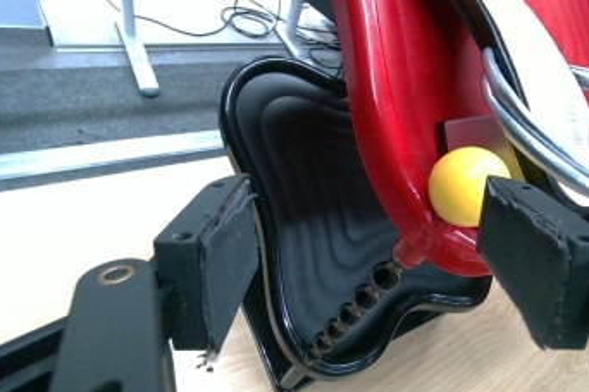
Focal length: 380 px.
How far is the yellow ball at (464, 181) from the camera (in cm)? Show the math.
Physical span ≈ 3.1 cm
Edges: (441, 218), (485, 150)
Apparent span = √((485 - 441)² + (218 - 150)²) = 81 px
Depth = focal length · physical span / apparent span = 380 · 3.1 / 81 = 14.5 cm
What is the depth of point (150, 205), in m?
0.460
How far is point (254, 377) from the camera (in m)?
0.390
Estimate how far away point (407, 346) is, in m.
0.472
